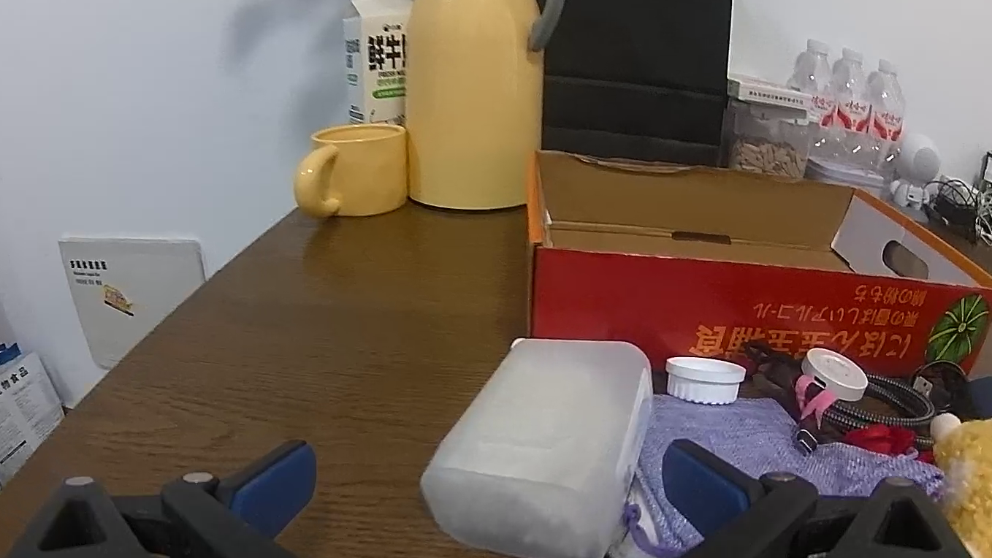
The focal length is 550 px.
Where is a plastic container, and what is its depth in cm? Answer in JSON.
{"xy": [545, 465], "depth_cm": 16.5}
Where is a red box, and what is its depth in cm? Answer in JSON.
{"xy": [749, 304], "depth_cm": 25.9}
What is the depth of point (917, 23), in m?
0.553
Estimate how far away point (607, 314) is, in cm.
26.8
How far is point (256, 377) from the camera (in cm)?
27.9
